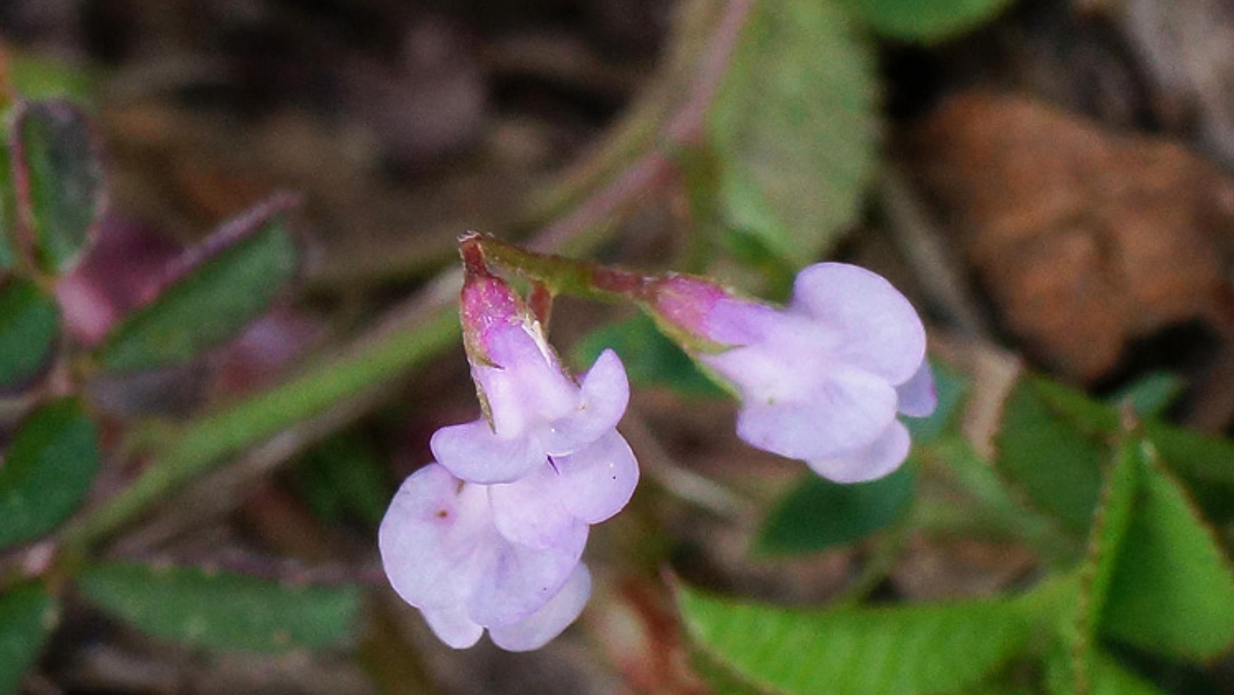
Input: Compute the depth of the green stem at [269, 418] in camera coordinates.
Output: ~0.071 metres
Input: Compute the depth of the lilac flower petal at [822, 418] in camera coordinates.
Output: ~0.051 metres
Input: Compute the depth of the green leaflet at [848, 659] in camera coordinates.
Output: ~0.059 metres
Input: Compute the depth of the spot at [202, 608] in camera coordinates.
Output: ~0.066 metres
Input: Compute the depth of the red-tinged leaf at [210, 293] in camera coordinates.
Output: ~0.067 metres
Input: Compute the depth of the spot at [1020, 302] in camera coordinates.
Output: ~0.076 metres
